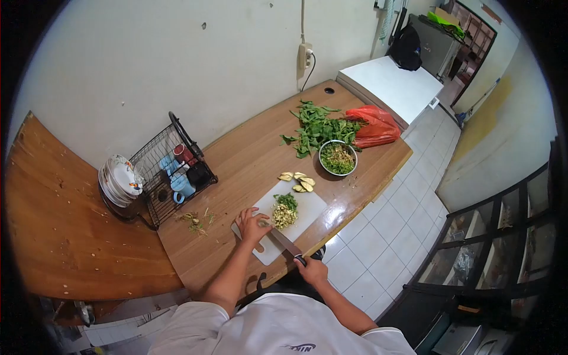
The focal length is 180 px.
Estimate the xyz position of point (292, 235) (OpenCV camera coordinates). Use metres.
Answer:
(0.037, 0.220, 0.718)

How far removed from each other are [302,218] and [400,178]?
4.441ft

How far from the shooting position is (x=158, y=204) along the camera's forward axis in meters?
0.758

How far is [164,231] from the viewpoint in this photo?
72.5cm

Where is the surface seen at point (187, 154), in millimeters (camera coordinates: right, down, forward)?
(-433, -123, 731)

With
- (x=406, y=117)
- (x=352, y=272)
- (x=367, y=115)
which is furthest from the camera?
(x=352, y=272)

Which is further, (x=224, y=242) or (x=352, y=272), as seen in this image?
(x=352, y=272)

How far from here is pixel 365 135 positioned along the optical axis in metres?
0.803

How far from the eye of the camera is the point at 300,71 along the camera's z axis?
0.885 meters

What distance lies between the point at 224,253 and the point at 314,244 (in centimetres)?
38.1

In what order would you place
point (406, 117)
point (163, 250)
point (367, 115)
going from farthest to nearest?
point (406, 117) > point (367, 115) > point (163, 250)

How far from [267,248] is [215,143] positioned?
593mm

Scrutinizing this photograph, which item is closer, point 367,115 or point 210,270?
point 210,270

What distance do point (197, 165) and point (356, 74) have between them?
3.570ft

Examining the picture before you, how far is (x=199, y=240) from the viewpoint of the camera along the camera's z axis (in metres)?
0.718

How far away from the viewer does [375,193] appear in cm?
78.9

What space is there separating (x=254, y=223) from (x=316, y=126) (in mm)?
543

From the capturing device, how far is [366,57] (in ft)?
3.573

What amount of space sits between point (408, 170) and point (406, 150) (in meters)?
0.932

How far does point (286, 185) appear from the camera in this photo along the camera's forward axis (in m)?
0.796

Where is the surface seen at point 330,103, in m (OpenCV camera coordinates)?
(0.283, -0.474, 0.995)

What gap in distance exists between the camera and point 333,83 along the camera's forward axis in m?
1.080

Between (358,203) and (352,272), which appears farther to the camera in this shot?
(352,272)
